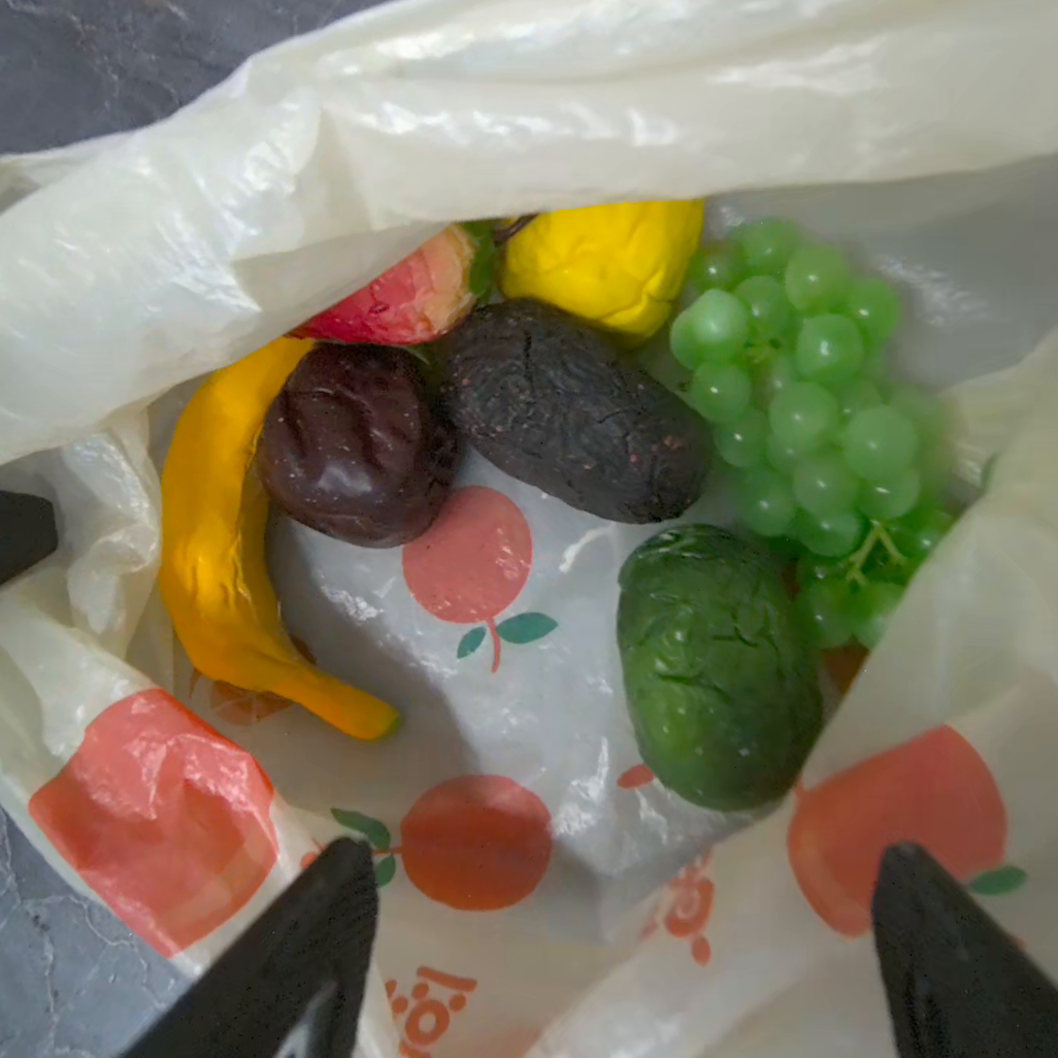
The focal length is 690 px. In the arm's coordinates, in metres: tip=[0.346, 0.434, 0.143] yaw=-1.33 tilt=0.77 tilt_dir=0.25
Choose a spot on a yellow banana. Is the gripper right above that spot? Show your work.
Yellow banana: pixel (220, 544)
Where the gripper would land: (626, 778)
Gap right in the picture: about -0.121 m
Gap up in the picture: about 0.064 m
Picture right, in the arm's axes = (cos(yaw), sin(yaw)) = (cos(-1.33), sin(-1.33)) = (0.238, -0.971)
Picture up, in the arm's axes = (-sin(yaw), cos(yaw)) = (0.971, 0.238)
Move = gap right * picture right + gap up * picture up = -0.121 * (0.238, -0.971) + 0.064 * (0.971, 0.238) = (0.033, 0.133) m
Target = tip + move = (0.346, 0.434) + (0.033, 0.133) = (0.379, 0.567) m
Length of the move = sqrt(0.033^2 + 0.133^2) = 0.137 m
Lined up (within 0.02 m)? 0.137 >= 0.02, so no
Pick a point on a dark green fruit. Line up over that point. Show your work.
Dark green fruit: pixel (715, 663)
Where the gripper would land: (626, 778)
Gap right in the picture: about 0.024 m
Gap up in the picture: about 0.029 m
Picture right, in the arm's axes = (cos(yaw), sin(yaw)) = (cos(-1.33), sin(-1.33)) = (0.238, -0.971)
Picture up, in the arm's axes = (-sin(yaw), cos(yaw)) = (0.971, 0.238)
Move = gap right * picture right + gap up * picture up = 0.024 * (0.238, -0.971) + 0.029 * (0.971, 0.238) = (0.034, -0.016) m
Target = tip + move = (0.346, 0.434) + (0.034, -0.016) = (0.380, 0.418) m
Length of the move = sqrt(0.034^2 + (-0.016)^2) = 0.038 m
Lined up already (within 0.02 m)? 0.038 >= 0.02, so no
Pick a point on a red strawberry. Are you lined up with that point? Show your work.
Red strawberry: pixel (400, 297)
Where the gripper would land: (626, 778)
Gap right in the picture: about -0.062 m
Gap up in the picture: about 0.121 m
Picture right, in the arm's axes = (cos(yaw), sin(yaw)) = (cos(-1.33), sin(-1.33)) = (0.238, -0.971)
Picture up, in the arm's axes = (-sin(yaw), cos(yaw)) = (0.971, 0.238)
Move = gap right * picture right + gap up * picture up = -0.062 * (0.238, -0.971) + 0.121 * (0.971, 0.238) = (0.103, 0.089) m
Target = tip + move = (0.346, 0.434) + (0.103, 0.089) = (0.449, 0.523) m
Length of the move = sqrt(0.103^2 + 0.089^2) = 0.136 m
Lined up (within 0.02 m)? 0.136 >= 0.02, so no
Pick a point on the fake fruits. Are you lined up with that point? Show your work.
Fake fruits: pixel (570, 410)
Where the gripper would land: (626, 778)
Gap right in the picture: about -0.015 m
Gap up in the picture: about 0.095 m
Picture right, in the arm's axes = (cos(yaw), sin(yaw)) = (cos(-1.33), sin(-1.33)) = (0.238, -0.971)
Picture up, in the arm's axes = (-sin(yaw), cos(yaw)) = (0.971, 0.238)
Move = gap right * picture right + gap up * picture up = -0.015 * (0.238, -0.971) + 0.095 * (0.971, 0.238) = (0.089, 0.037) m
Target = tip + move = (0.346, 0.434) + (0.089, 0.037) = (0.435, 0.471) m
Length of the move = sqrt(0.089^2 + 0.037^2) = 0.096 m
Lined up (within 0.02 m)? 0.096 >= 0.02, so no
